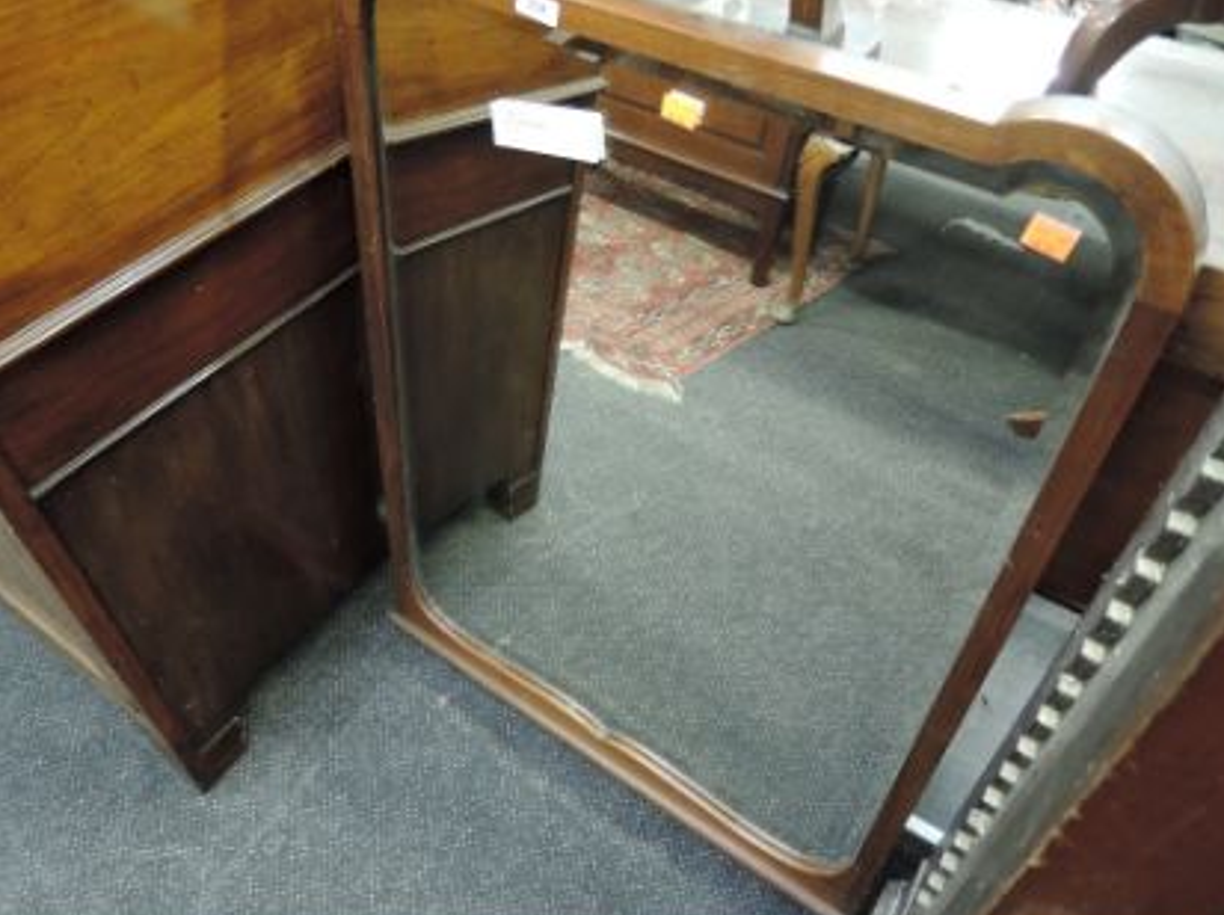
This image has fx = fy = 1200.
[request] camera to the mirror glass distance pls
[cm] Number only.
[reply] 109.8
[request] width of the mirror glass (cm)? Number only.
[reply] 53.7
